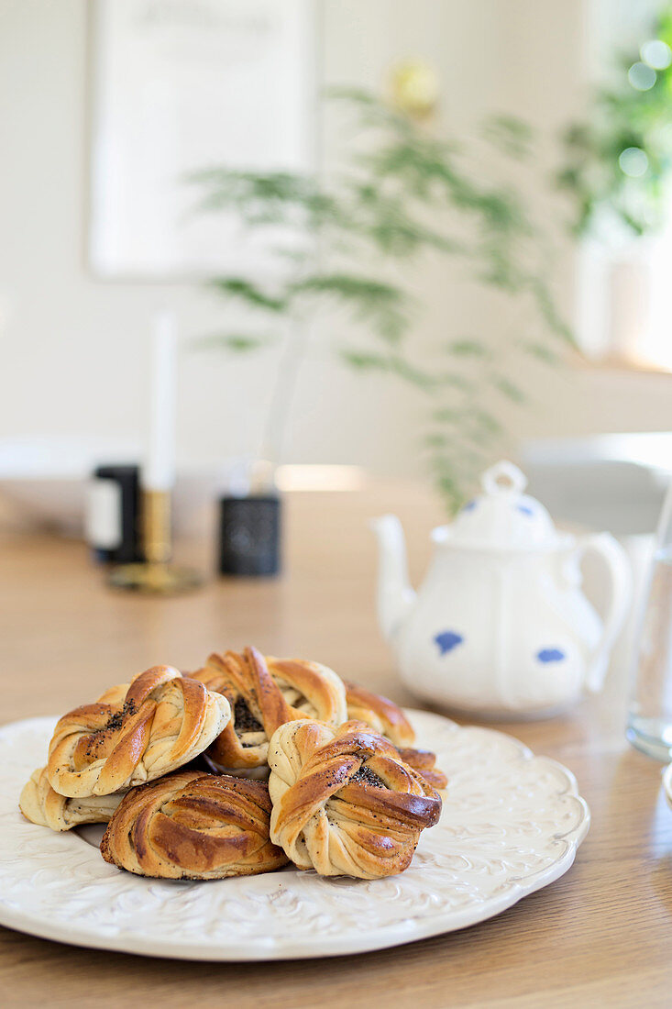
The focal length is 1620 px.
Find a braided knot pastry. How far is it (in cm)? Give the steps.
Pixel: (192, 827)
Endpoints: (106, 831), (268, 826)
Span in pixels = sqrt((268 - 106)^2 + (831 - 826)^2) = 162 px
Actual span: about 9.7 cm
Distance from the camera = focal length * actual span / span in pixels = 1620 * 9.7 / 162 = 97.0 cm
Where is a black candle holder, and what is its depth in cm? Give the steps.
Pixel: (250, 535)
Endpoints: (248, 576), (252, 494)
Span in pixels = sqrt((252 - 248)^2 + (576 - 494)^2) = 82 px
Actual span: about 9.0 cm
Distance from the camera = focal length * actual span / span in pixels = 1620 * 9.0 / 82 = 177.8 cm
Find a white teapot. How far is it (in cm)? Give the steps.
Pixel: (500, 605)
Endpoints: (380, 579), (617, 634)
Span in pixels = sqrt((617 - 380)^2 + (634 - 579)^2) = 243 px
Actual span: about 19.2 cm
Distance from the camera = focal length * actual span / span in pixels = 1620 * 19.2 / 243 = 128.0 cm
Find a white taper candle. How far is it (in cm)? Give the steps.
Pixel: (162, 404)
Endpoints: (159, 488), (167, 311)
Span in pixels = sqrt((167 - 159)^2 + (488 - 311)^2) = 177 px
Actual span: about 19.6 cm
Distance from the camera = focal length * actual span / span in pixels = 1620 * 19.6 / 177 = 179.4 cm
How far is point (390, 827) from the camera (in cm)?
96.7
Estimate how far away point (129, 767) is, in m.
0.977
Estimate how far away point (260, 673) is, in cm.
105.0
